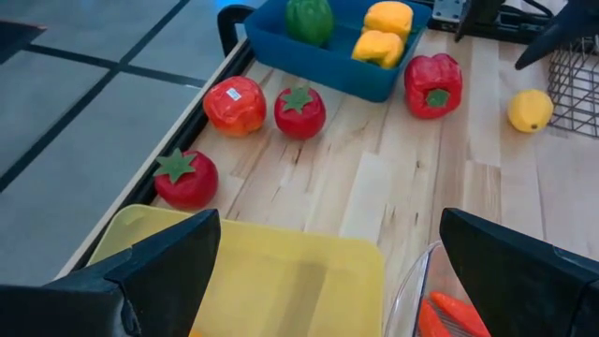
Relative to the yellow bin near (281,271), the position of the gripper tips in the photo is higher.
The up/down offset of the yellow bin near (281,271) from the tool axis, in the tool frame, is 15.4 cm down.
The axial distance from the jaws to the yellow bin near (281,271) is 16.9 cm.
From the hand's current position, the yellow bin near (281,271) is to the left.
